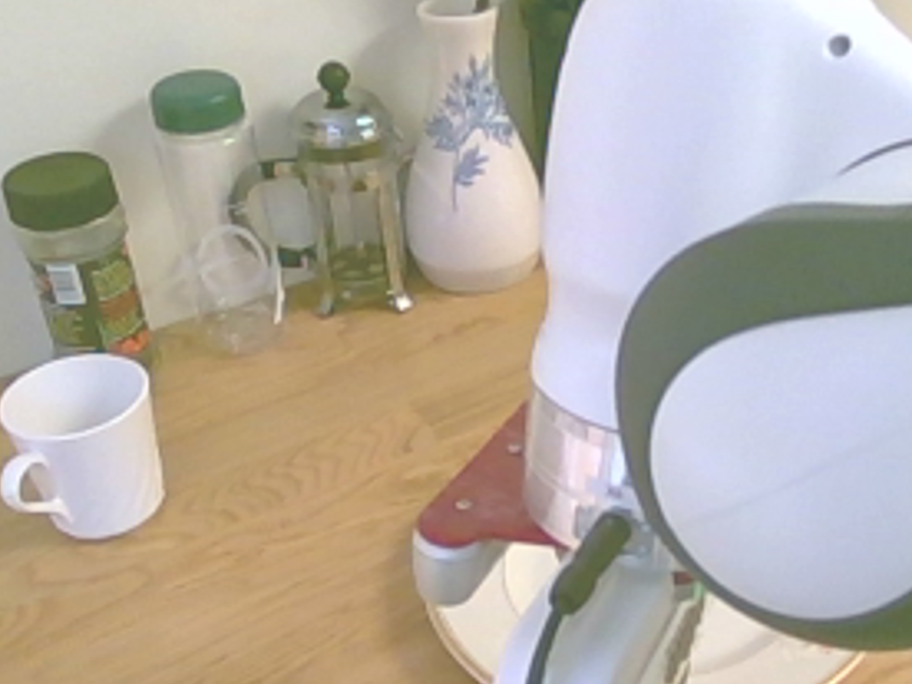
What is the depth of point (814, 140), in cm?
34.4
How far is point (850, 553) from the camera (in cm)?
25.8
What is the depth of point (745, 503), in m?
0.26
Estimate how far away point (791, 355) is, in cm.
25.4
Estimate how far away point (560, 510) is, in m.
0.41
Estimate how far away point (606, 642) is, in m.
0.37
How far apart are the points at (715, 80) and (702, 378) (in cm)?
10.4
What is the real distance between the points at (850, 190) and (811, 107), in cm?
5.0
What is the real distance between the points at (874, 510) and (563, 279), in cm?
15.1
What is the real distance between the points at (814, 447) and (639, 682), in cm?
17.9
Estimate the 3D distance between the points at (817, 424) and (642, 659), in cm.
18.4
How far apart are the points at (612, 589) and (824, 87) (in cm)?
15.9
